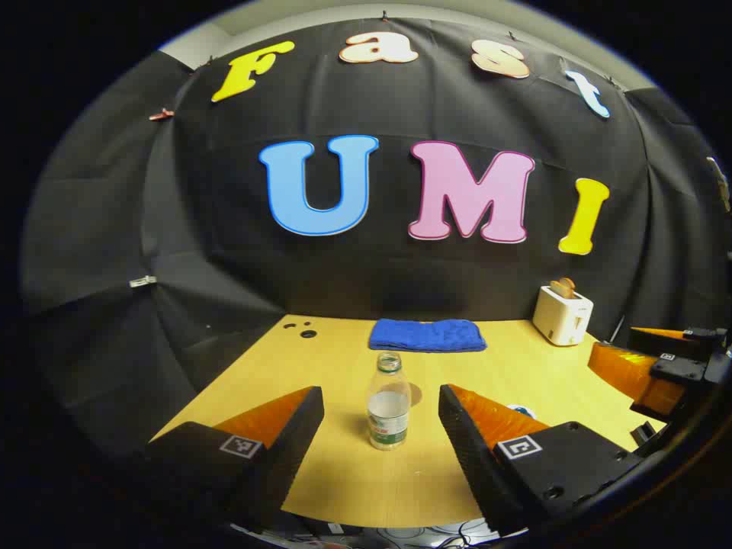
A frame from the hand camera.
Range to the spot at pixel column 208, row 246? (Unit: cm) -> It's 70.5 cm away.
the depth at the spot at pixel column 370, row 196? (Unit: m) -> Looks like 0.630 m.
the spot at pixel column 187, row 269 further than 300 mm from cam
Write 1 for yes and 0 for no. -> 1
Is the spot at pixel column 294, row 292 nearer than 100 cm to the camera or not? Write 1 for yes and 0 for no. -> 1
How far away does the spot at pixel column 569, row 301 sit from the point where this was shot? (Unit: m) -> Somewhere near 0.556 m.
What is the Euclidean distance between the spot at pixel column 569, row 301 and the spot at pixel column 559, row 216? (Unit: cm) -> Roughly 31.0 cm in a straight line.
